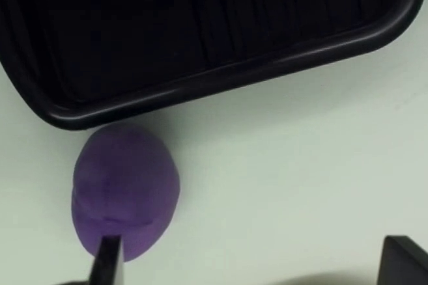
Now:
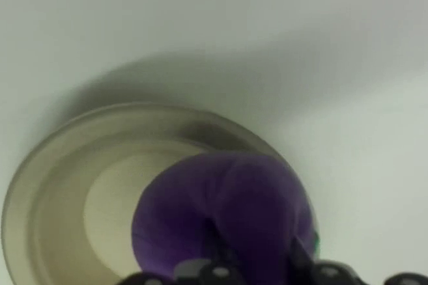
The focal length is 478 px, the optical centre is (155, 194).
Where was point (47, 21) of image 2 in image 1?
[277, 234]
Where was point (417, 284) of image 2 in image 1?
on the gripper
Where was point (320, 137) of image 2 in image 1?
out of view
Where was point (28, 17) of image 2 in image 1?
[264, 230]
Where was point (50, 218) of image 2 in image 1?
out of view
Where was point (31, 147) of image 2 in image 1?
out of view
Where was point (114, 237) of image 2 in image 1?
out of view
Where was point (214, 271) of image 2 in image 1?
on the gripper
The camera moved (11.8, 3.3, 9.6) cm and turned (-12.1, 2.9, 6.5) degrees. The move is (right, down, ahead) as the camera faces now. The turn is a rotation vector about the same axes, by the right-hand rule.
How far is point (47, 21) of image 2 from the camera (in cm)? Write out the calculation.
Same point in image 1: (277, 234)
Lens distortion: small
Without the rotation = (277, 234) rotated by (12.1, -2.9, -6.5) degrees = (250, 120)
Parallax in x = 250 − 47 = 203 px
Pixels from centre = 250 − 155 = 95 px
Depth = (focal length × move right − pixels from centre × move ahead) ÷ parallax = (478 × 11.8 − 95 × 9.6) ÷ 203 = (5640.4 − 912) ÷ 203 = 4728.4 ÷ 203 = 23.3 cm
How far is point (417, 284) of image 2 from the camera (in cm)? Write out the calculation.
Same point in image 1: it moves with the camera, so can't triangulate
Depth ≈ 11.9 cm
